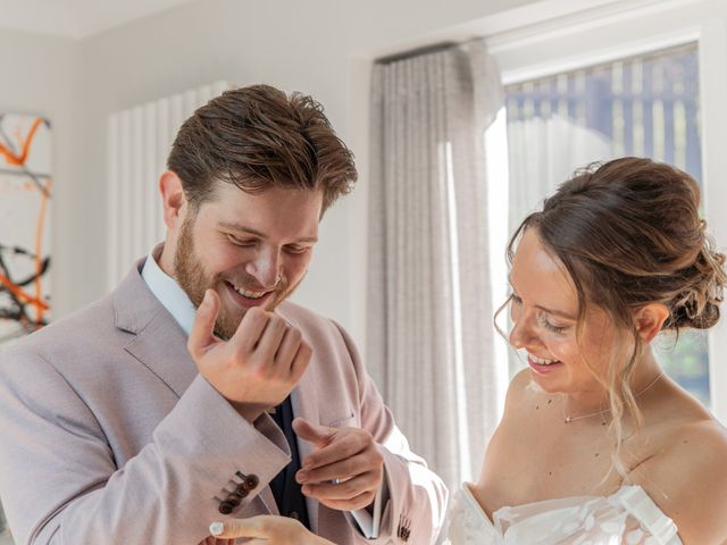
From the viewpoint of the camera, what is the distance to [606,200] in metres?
1.70

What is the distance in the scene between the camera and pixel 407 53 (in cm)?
372

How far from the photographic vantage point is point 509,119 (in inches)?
141

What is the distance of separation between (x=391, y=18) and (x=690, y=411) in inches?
86.5

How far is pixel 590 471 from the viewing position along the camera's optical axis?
5.82ft

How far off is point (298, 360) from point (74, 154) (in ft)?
11.9

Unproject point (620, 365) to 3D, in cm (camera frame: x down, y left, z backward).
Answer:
(15, -42, -170)

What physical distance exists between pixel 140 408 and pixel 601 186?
0.82 meters

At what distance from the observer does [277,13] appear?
3947mm

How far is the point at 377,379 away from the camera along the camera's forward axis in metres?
3.72

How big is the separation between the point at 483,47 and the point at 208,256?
2.01 meters

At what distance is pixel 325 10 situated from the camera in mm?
3789

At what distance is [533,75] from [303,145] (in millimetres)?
1905

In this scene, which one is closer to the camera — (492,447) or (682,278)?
(682,278)

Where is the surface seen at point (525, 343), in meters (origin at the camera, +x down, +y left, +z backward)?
(0.11, -0.26, -1.71)

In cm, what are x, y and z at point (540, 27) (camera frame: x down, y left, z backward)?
(-78, -56, -334)

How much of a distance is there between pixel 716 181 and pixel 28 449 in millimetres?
2105

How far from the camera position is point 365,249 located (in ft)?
12.3

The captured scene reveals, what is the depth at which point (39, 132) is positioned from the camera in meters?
4.61

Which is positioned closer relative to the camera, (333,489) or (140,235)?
(333,489)

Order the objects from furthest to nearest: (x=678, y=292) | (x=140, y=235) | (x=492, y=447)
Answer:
(x=140, y=235) > (x=492, y=447) > (x=678, y=292)

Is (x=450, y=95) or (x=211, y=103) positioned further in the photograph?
(x=450, y=95)

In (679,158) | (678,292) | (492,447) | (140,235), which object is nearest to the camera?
(678,292)
